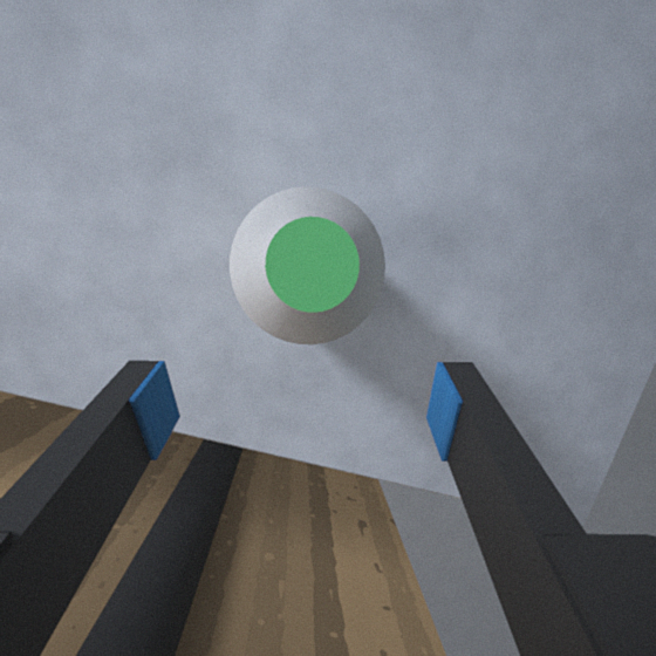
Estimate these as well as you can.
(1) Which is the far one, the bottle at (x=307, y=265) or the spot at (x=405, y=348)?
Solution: the spot at (x=405, y=348)
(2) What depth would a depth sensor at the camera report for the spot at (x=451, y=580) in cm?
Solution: approximately 121.6 cm
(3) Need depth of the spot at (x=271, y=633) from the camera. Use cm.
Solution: approximately 40.3 cm
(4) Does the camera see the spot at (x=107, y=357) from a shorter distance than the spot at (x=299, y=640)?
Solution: yes
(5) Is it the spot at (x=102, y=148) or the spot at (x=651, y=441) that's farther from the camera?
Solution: the spot at (x=651, y=441)
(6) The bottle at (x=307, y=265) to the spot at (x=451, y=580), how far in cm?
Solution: approximately 153.0 cm
